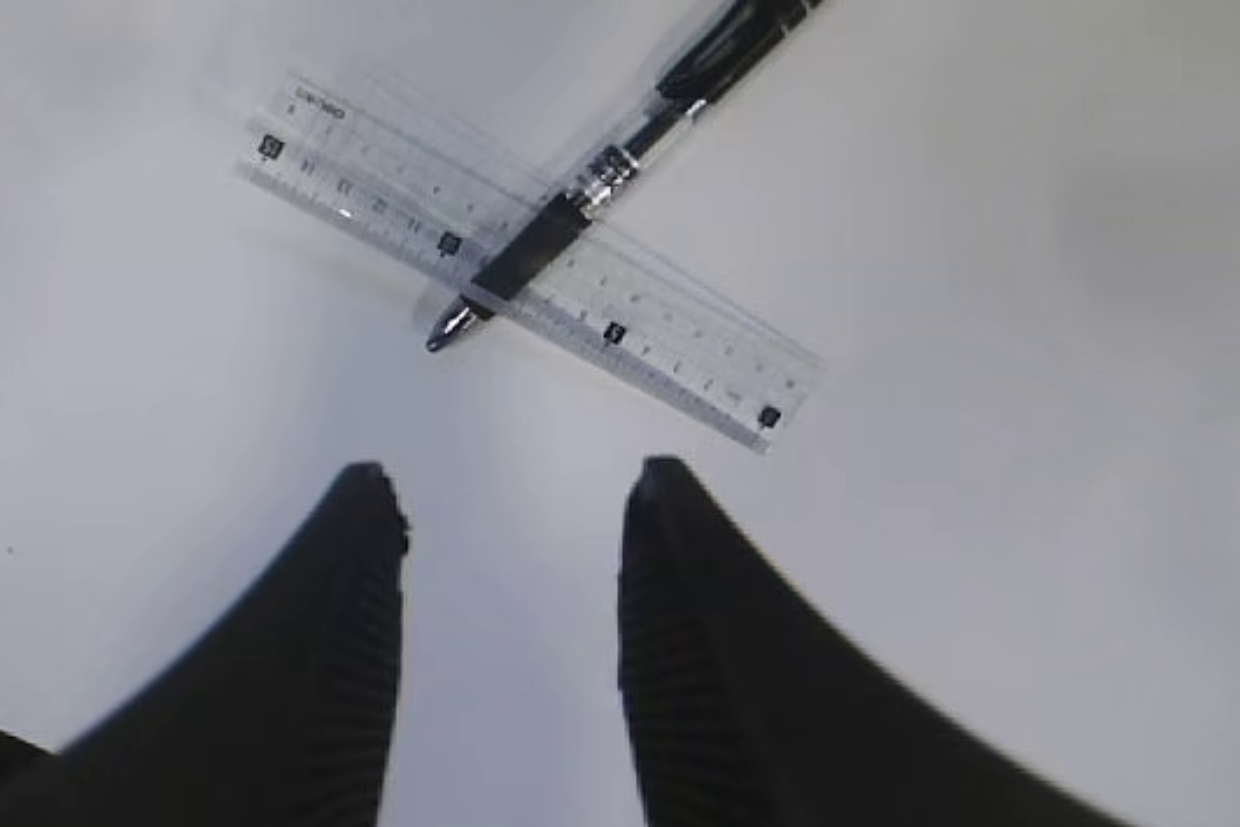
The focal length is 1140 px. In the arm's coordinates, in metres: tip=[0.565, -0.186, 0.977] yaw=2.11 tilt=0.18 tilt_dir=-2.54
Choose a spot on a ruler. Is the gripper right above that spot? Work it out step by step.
Ruler: at (420, 192)
Going straight down, the gripper lands at: (499, 182)
Error right in the picture ≈ -0.020 m
Error up in the picture ≈ -0.002 m
Picture right, in the arm's axes = (cos(yaw), sin(yaw)) = (cos(2.11), sin(2.11)) = (-0.513, 0.858)
Picture up, in the arm's axes = (-sin(yaw), cos(yaw)) = (-0.858, -0.513)
Move = error right × picture right + error up × picture up = -0.020 × (-0.513, 0.858) + (-0.002) × (-0.858, -0.513) = (0.012, -0.016) m
New position = tip + move = (0.565, -0.186) + (0.012, -0.016) = (0.577, -0.202) m
Distance to move = √(0.012² + (-0.016)²) = 0.02000 m
Lined up (within 0.02 m)? 0.02000 ≥ 0.02, so no
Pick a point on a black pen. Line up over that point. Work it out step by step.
Black pen: at (777, 1)
Going straight down, the gripper lands at: (499, 182)
Error right in the picture ≈ 0.069 m
Error up in the picture ≈ 0.046 m
Picture right, in the arm's axes = (cos(yaw), sin(yaw)) = (cos(2.11), sin(2.11)) = (-0.513, 0.858)
Picture up, in the arm's axes = (-sin(yaw), cos(yaw)) = (-0.858, -0.513)
Move = error right × picture right + error up × picture up = 0.069 × (-0.513, 0.858) + 0.046 × (-0.858, -0.513) = (-0.075, 0.036) m
New position = tip + move = (0.565, -0.186) + (-0.075, 0.036) = (0.490, -0.150) m
Distance to move = √((-0.075)² + 0.036²) = 0.083 m
Lined up to begin with (within 0.02 m)? 0.083 ≥ 0.02, so no
